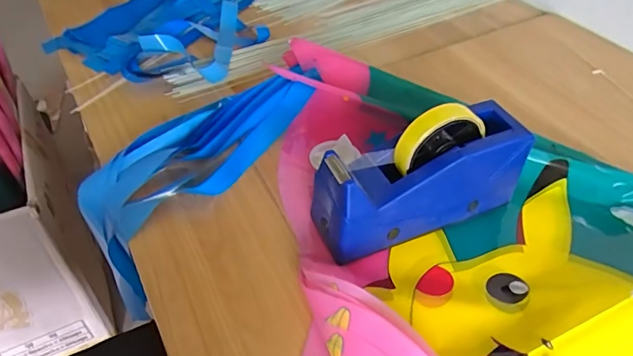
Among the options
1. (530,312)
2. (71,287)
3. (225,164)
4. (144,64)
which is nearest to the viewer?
(530,312)

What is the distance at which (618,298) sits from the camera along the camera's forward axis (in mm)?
388

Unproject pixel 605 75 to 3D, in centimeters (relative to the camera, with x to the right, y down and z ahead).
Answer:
(42.8, -15.2, 68.5)

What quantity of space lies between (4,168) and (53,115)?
34.9 cm

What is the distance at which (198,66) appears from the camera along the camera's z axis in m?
0.686

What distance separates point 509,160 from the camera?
437mm

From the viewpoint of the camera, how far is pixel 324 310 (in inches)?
14.75

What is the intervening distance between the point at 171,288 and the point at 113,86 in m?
0.370

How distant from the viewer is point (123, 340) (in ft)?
1.342

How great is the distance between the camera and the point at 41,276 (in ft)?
2.316

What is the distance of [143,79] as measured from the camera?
669 millimetres

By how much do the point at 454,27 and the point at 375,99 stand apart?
11.33 inches

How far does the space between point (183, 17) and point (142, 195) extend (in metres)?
0.425

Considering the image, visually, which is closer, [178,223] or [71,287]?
[178,223]

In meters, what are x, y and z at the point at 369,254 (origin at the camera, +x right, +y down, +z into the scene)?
(0.050, 0.072, 0.435)

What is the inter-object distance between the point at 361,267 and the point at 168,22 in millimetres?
555

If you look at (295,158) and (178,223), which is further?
(295,158)

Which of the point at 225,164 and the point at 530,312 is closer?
the point at 530,312

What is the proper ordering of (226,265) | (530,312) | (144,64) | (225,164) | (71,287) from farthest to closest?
(71,287)
(144,64)
(225,164)
(226,265)
(530,312)

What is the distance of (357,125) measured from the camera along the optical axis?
1.851ft

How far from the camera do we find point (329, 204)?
0.413 m

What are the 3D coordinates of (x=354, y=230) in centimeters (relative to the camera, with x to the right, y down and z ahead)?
(3.3, 4.6, 40.5)

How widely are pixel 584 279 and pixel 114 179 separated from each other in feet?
1.569
